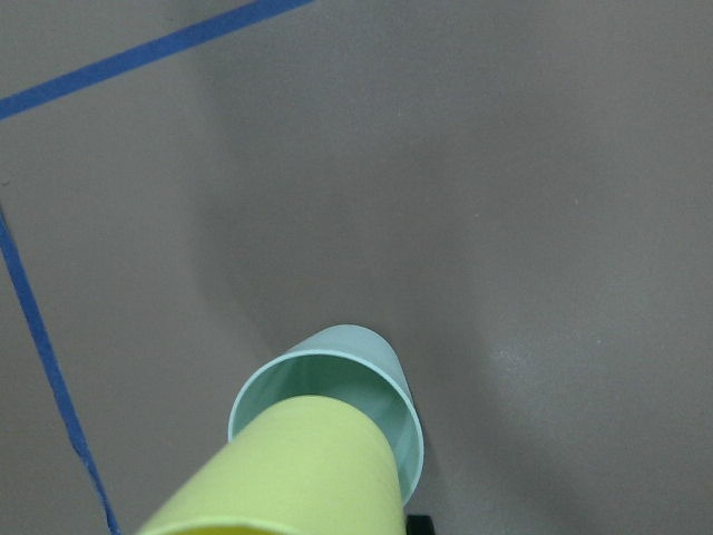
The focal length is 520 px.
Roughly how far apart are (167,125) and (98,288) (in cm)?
10.1

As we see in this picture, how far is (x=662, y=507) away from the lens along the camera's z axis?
279 mm

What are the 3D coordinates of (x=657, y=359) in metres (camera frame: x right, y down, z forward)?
(0.158, 0.049, 0.269)

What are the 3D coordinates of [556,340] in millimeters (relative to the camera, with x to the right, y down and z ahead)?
(107, 39, 273)

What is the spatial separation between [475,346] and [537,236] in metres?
0.066

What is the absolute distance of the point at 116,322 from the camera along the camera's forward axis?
0.976ft

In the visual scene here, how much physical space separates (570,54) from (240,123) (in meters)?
0.172

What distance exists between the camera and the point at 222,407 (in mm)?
298

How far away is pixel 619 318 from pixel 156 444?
0.269 metres

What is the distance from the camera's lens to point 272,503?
9.9 centimetres

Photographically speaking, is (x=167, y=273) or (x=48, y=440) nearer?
(x=167, y=273)

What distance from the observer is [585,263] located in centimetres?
26.7

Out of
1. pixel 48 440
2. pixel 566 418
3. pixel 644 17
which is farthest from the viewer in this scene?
pixel 48 440

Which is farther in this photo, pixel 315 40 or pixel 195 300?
pixel 195 300

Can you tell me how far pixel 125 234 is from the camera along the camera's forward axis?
0.290 m

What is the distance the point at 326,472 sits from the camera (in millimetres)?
116

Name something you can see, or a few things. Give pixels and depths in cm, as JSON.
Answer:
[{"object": "yellow cup", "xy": [302, 475], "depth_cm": 11.2}]

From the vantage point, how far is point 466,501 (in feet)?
0.950
